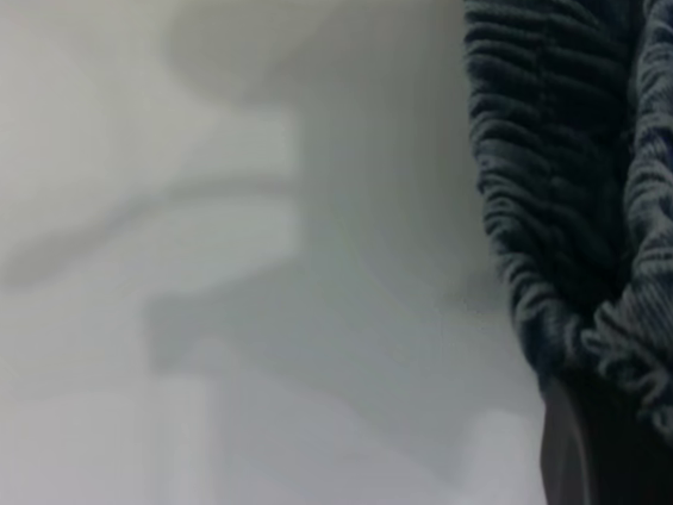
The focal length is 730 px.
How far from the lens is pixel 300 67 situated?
0.194m

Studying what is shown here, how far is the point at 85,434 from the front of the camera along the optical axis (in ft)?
0.662

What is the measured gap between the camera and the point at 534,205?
163 mm

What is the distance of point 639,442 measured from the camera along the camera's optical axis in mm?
101

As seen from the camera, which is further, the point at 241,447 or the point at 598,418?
the point at 241,447

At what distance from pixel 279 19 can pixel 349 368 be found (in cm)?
9.6

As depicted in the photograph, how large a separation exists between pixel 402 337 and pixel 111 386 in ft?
0.265

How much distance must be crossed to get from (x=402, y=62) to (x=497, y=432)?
105 millimetres

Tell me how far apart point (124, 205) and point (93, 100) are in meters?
0.028

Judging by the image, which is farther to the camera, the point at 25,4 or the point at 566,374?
the point at 25,4

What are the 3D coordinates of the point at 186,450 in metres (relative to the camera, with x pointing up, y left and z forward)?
(-0.055, 0.042, 0.203)

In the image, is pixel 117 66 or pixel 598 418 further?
pixel 117 66

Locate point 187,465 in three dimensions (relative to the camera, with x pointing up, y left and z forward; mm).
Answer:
(-59, 41, 203)

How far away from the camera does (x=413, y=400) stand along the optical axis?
0.664 ft

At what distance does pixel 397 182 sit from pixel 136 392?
0.092 metres

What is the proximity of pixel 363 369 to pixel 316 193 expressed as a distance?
0.165ft

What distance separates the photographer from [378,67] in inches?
7.70

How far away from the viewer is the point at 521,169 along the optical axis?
167mm

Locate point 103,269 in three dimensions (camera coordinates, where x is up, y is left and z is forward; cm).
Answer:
(-0.5, 6.3, 19.8)

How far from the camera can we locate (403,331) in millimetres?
202

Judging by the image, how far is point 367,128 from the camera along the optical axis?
19.6 centimetres
